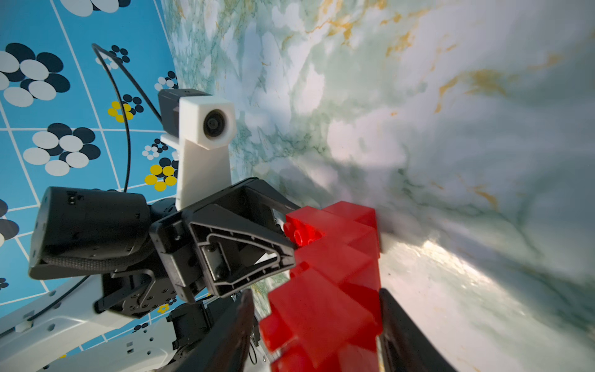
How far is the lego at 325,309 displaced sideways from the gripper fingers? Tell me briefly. 0.2 inches right, approximately.
